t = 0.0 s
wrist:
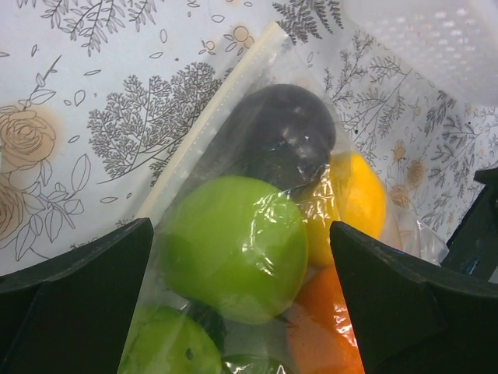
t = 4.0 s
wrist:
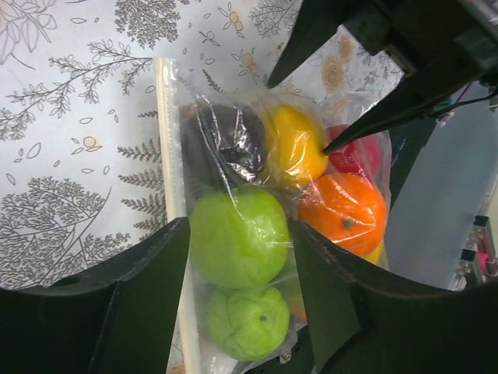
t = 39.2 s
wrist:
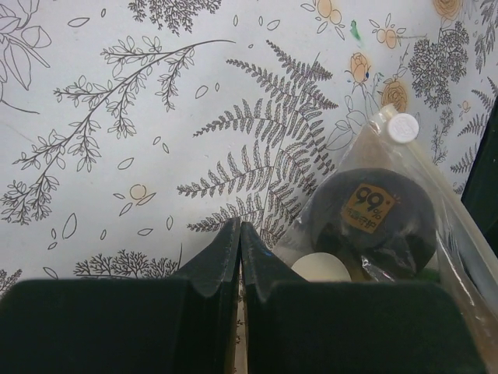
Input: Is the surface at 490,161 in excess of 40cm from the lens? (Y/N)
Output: N
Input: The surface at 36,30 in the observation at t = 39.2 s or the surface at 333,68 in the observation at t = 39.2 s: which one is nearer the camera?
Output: The closer one is the surface at 36,30 in the observation at t = 39.2 s.
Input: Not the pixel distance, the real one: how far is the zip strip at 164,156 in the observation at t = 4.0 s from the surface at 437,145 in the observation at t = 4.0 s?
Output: That's roughly 56.0cm.
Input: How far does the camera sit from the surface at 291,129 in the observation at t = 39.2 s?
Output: Roughly 17.9cm.
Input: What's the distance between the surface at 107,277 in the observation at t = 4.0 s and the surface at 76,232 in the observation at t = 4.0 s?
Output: 14.8cm or so.
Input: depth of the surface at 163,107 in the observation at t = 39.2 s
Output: The depth is 14.6cm.
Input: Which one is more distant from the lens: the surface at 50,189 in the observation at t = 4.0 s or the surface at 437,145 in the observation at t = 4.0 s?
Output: The farther one is the surface at 437,145 in the observation at t = 4.0 s.
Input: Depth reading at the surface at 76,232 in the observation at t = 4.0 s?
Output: The camera is 20.4cm from the surface at 76,232 in the observation at t = 4.0 s.
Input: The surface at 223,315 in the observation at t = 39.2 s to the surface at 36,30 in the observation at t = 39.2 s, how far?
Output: That's roughly 13.8cm.
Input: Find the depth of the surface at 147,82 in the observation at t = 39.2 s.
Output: Roughly 14.2cm.
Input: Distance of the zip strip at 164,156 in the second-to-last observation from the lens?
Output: That's 20.2cm.
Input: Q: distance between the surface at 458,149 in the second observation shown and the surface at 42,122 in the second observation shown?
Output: Around 74.5cm, point to point.
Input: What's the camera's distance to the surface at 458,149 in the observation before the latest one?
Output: Close to 64.5cm.
